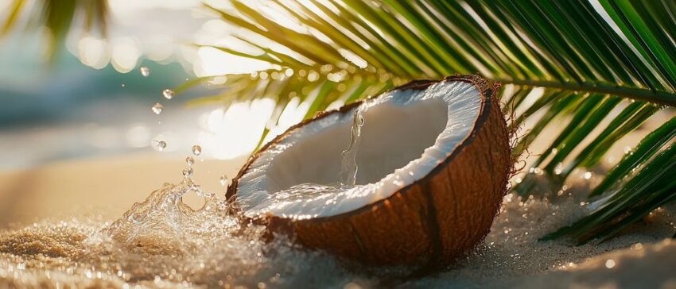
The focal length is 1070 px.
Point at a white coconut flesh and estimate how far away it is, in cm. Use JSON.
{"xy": [379, 152], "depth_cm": 51.8}
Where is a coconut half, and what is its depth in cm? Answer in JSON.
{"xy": [396, 175], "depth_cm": 39.5}
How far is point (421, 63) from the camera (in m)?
0.54
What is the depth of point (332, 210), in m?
0.39
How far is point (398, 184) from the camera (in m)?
0.39
